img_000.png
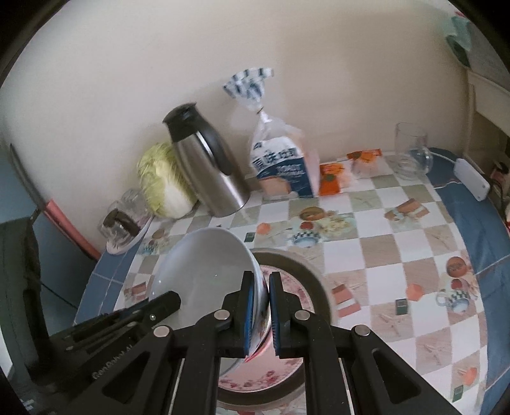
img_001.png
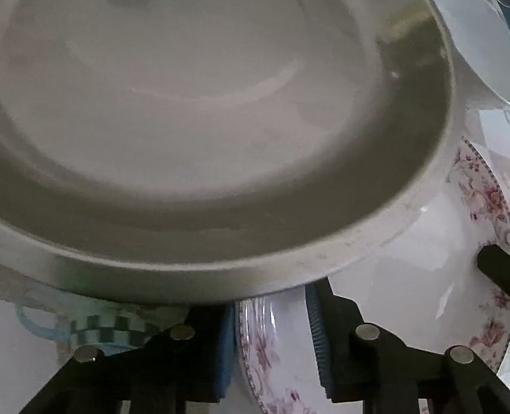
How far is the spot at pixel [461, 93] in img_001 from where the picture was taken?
0.10 m.

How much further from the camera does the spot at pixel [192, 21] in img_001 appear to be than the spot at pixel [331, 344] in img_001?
0.04 m.

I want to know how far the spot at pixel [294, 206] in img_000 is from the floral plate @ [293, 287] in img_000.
0.21 m.

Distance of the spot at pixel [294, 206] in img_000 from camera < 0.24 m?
No.

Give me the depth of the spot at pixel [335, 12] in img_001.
0.14 m.

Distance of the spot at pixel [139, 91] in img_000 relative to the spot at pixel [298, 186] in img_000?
0.52 m.

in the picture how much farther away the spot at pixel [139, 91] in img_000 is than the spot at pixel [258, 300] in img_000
0.29 m.

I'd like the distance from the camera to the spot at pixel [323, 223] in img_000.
0.36 m.

